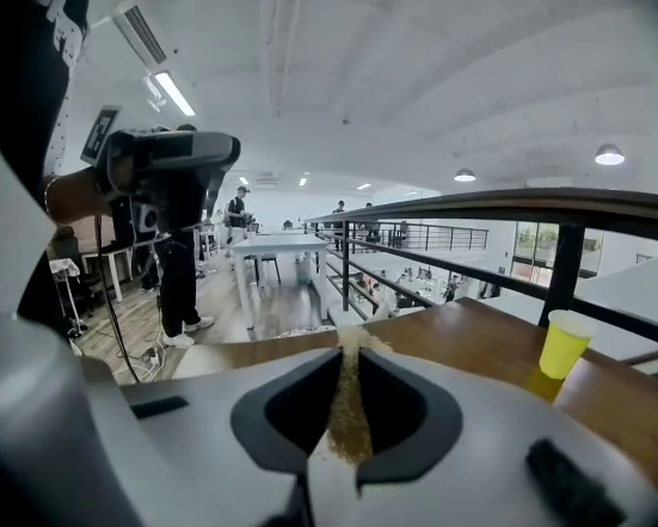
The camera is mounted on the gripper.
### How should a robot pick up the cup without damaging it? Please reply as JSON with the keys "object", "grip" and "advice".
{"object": "cup", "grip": "gentle, around the sides", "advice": "Keep it upright in case it holds something, and avoid squeezing hard enough to crush it."}

### Under 1000 centimeters from the camera, the spot at pixel column 425, row 163? Answer yes or no.
Yes.

### Estimate how far from the lens the table at column 468, row 337 is. Answer in cm.
Estimated at 24 centimeters.

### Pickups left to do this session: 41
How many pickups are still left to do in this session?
41 pickups

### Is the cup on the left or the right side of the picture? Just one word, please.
Right

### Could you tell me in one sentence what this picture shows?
A gripper's dark jaws, with a rough tan object between them, are seen near a brown tabletop with a cup on it, in a bright white hall with people standing in the background.

